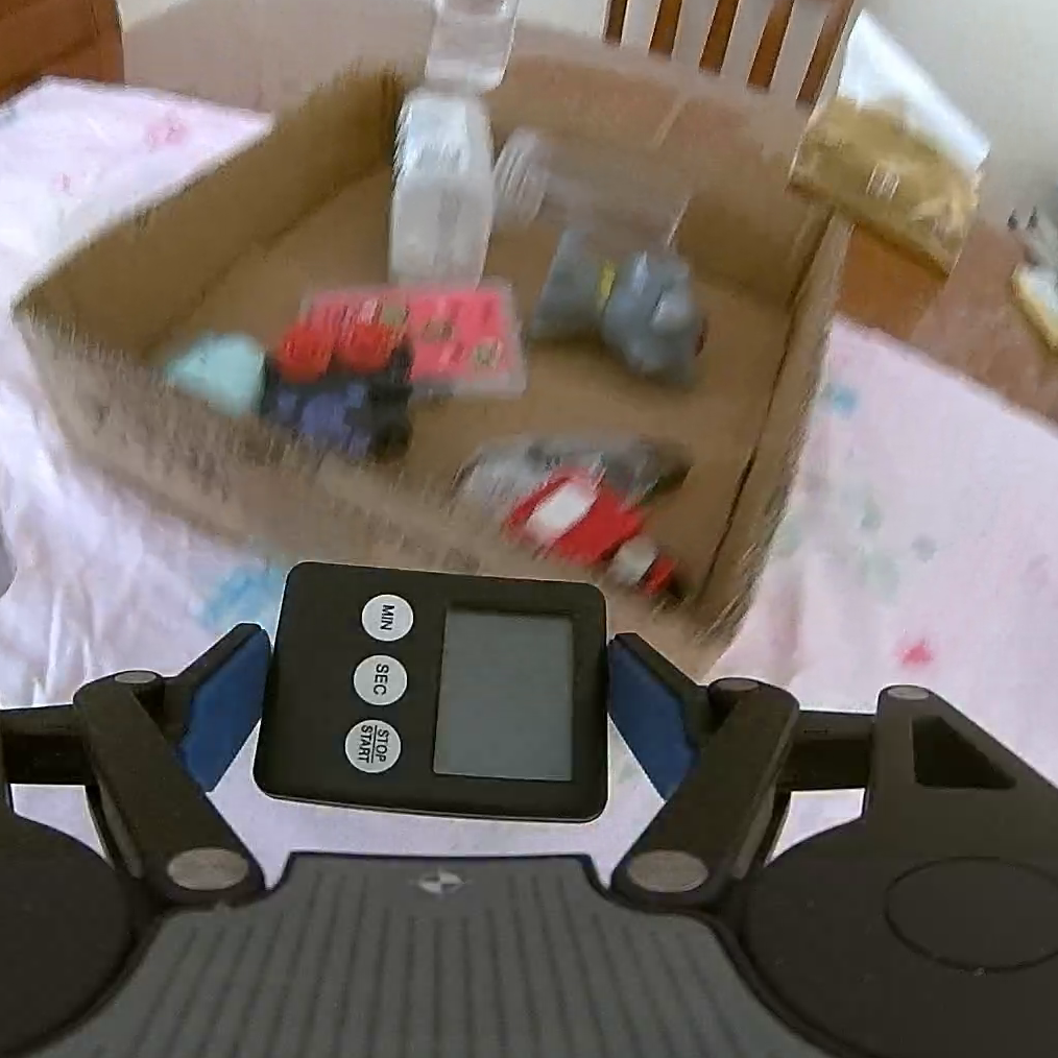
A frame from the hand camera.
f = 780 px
Question: Tell me the width of the black kitchen timer at column 434, row 688 in the real world.
Answer: 2.1 inches

Question: how far away is the black kitchen timer at column 434, row 688 from the camera in this shot
Answer: 4.6 inches

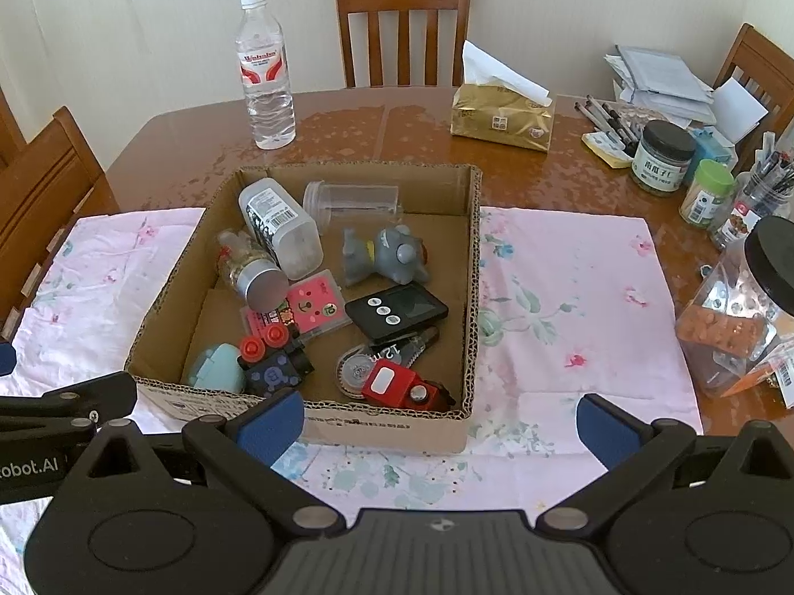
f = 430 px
Question: Tell me the width of the black remote at column 397, row 312 in the real world.
Answer: 2.7 inches

Question: how far away is the black remote at column 397, row 312 from the camera in this shot
Answer: 12.7 inches

